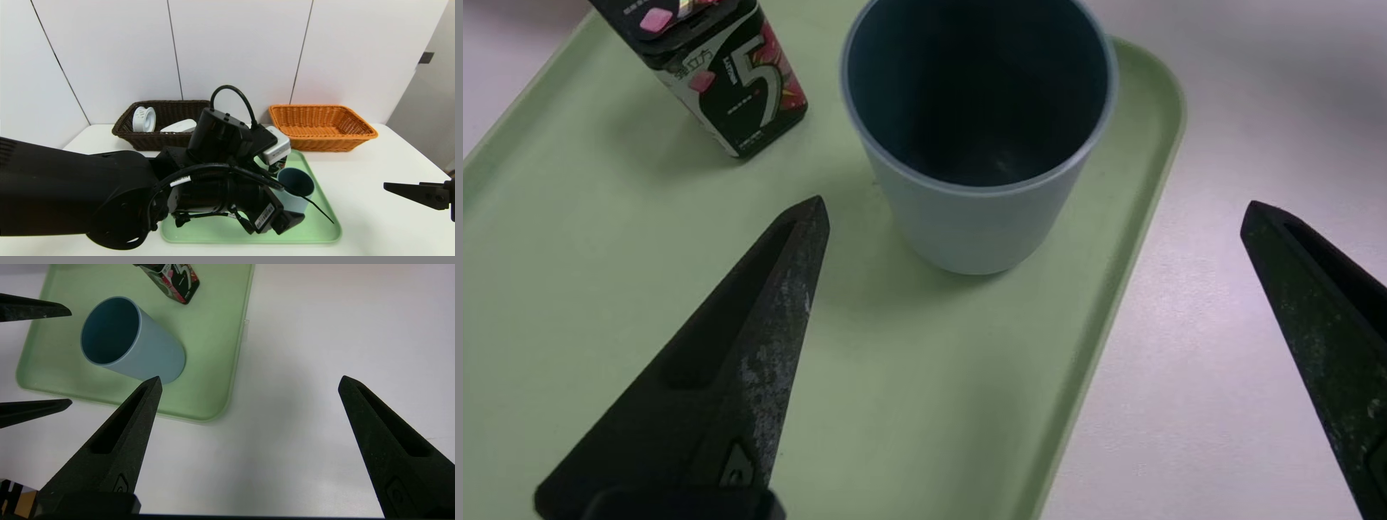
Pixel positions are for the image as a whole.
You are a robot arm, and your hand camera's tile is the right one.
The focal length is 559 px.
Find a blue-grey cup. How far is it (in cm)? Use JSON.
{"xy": [978, 113], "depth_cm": 21.9}
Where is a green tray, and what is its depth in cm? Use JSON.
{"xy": [572, 268], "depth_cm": 22.7}
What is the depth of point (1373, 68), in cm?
27.9
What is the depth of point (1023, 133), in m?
0.220
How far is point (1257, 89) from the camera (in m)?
0.272
